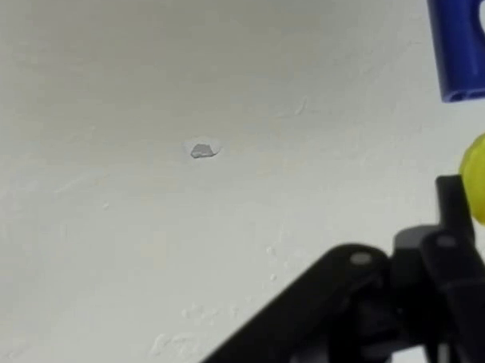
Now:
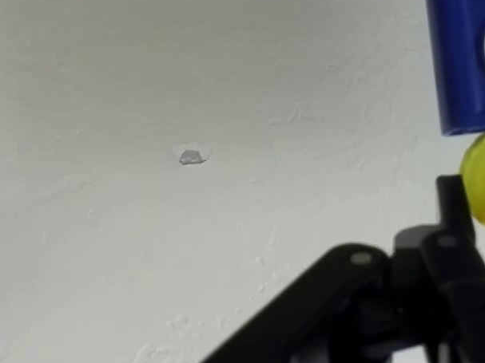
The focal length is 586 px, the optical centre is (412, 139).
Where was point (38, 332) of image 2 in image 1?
[58, 323]
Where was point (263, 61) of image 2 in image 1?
[269, 57]
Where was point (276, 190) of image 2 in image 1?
[285, 181]
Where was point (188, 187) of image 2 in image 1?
[200, 180]
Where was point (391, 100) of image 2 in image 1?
[395, 92]
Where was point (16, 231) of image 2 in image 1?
[35, 226]
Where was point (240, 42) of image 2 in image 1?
[246, 39]
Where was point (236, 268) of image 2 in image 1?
[248, 258]
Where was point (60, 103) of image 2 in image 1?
[74, 101]
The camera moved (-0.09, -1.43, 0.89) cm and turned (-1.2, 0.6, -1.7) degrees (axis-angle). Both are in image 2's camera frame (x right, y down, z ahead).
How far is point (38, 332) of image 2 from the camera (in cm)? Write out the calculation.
Match in image 1: (58, 323)
Lens distortion: small
Without the rotation = (58, 323) rotated by (1.2, -0.6, 1.7) degrees = (47, 300)
Parallax in y = 300 - 332 = -32 px
Pixels from centre = 300 - 139 = 161 px
Depth = (focal length * move down - pixels from centre * move ahead) / parallax = (586 * (-1.43) - 161 * 0.89) / (-32) = (-837.98 - 143.29) / (-32) = -981.27 / (-32) = 30.7 cm
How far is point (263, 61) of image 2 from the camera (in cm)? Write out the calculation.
Match in image 1: (269, 57)
Lens distortion: small
Without the rotation = (269, 57) rotated by (1.2, -0.6, 1.7) degrees = (265, 40)
Parallax in y = 40 - 61 = -21 px
Pixels from centre = 40 - 139 = -99 px
Depth = (focal length * move down - pixels from centre * move ahead) / parallax = (586 * (-1.43) - (-99) * 0.89) / (-21) = (-837.98 - (-88.11)) / (-21) = -749.87 / (-21) = 35.7 cm
